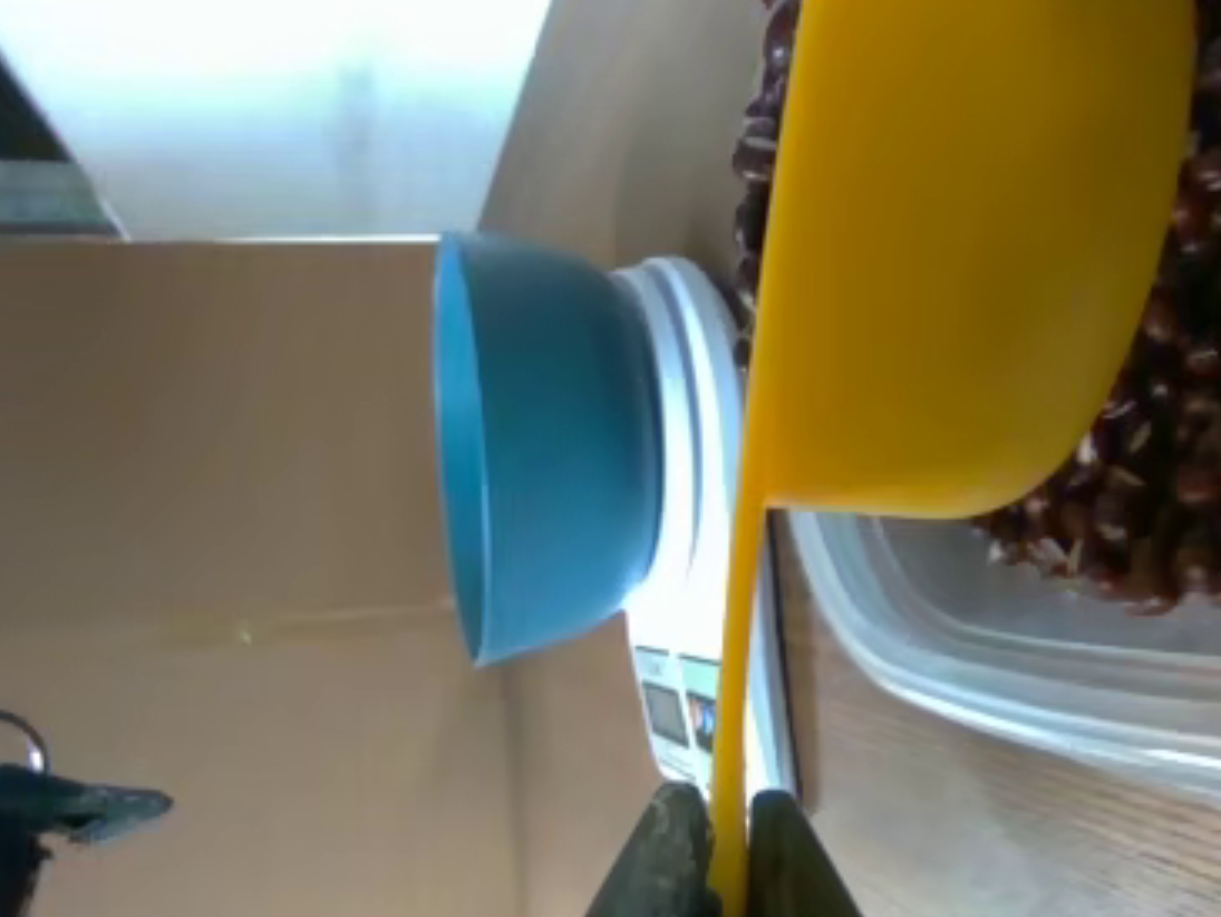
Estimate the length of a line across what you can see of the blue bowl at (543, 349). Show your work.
Physical span ≈ 14.2 cm
Edges: (537, 250), (561, 641)
Apparent span = √((561 - 537)² + (641 - 250)²) = 392 px
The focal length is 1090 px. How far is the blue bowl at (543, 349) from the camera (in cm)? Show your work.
Depth = focal length × physical span / apparent span = 1090 × 14.2 / 392 = 39.5 cm
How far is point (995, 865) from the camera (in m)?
0.267
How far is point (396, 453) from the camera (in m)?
1.209
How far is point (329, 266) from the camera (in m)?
1.223
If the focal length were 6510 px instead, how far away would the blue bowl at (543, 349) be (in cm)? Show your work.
Depth = focal length × physical span / apparent span = 6510 × 14.2 / 392 = 235.8 cm
